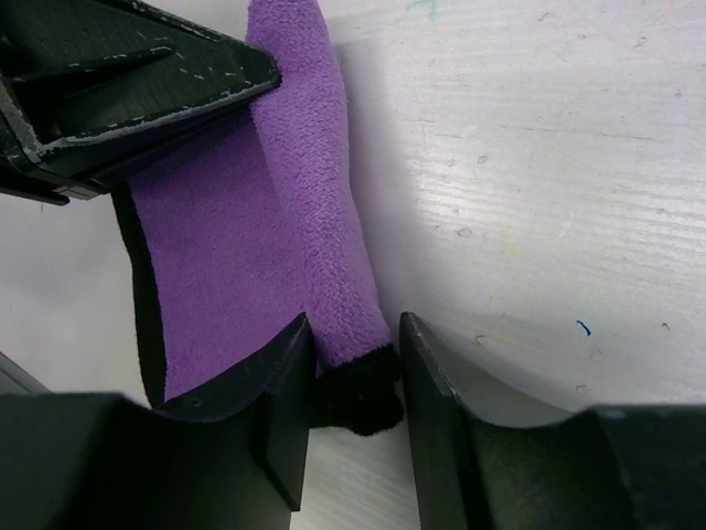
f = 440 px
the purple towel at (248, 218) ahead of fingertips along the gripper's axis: 5.1 cm
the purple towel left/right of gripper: Left
